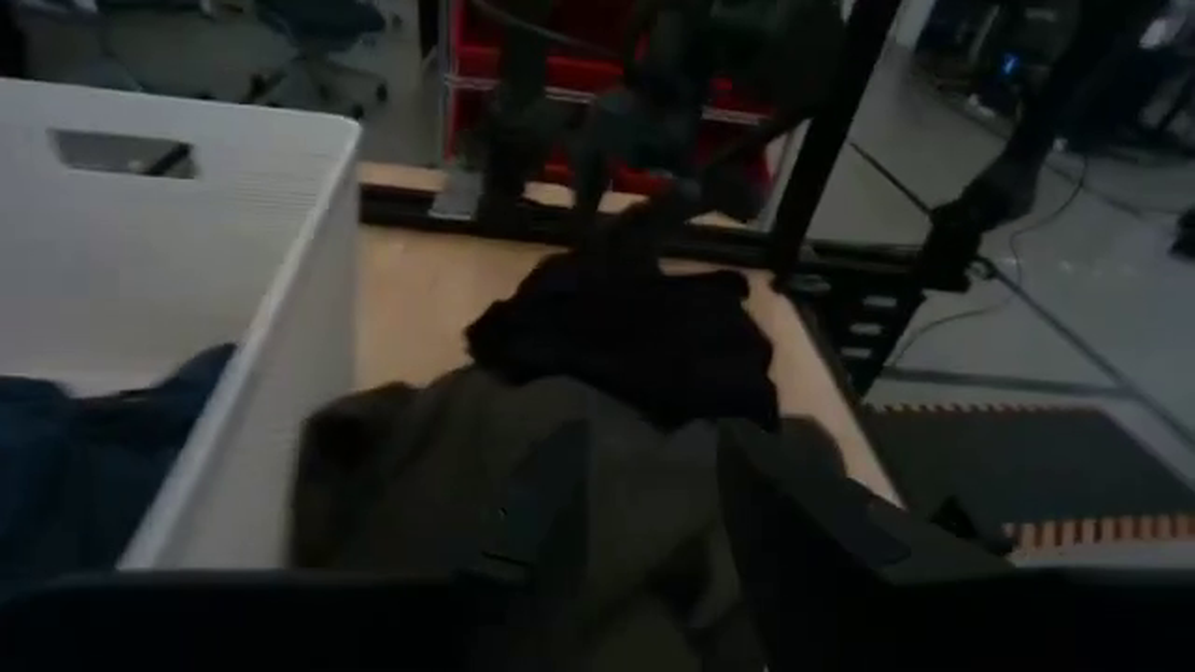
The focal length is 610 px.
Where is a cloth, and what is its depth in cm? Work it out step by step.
Location: (658, 336)
Edges: (472, 325), (771, 356)
Size in the image = √((771 − 472)² + (356 − 325)²) = 301 px
Actual size ≈ 23.0 cm
Depth = focal length × actual size / size in the image = 610 × 23.0 / 301 = 46.6 cm
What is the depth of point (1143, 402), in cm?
227.5
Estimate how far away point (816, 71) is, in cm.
37.5
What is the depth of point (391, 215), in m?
0.719
